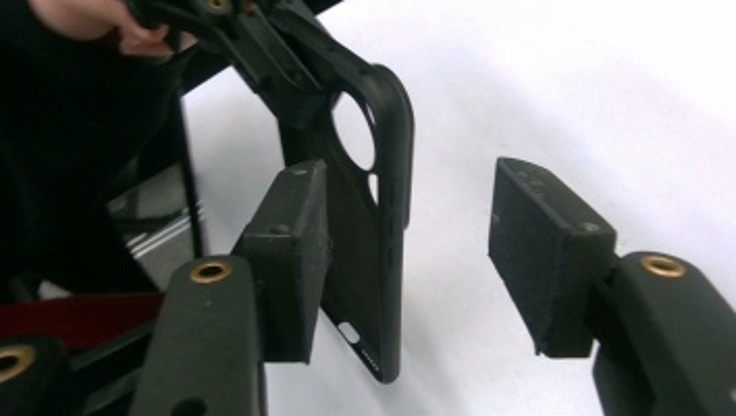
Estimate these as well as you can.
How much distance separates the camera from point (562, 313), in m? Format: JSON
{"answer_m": 0.080}
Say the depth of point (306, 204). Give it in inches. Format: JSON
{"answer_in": 3.4}
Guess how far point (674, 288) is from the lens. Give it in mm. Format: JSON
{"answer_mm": 65}
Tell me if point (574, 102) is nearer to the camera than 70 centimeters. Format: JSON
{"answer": true}
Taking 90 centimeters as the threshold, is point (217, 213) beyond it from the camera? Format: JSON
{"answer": false}
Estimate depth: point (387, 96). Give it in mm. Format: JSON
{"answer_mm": 150}
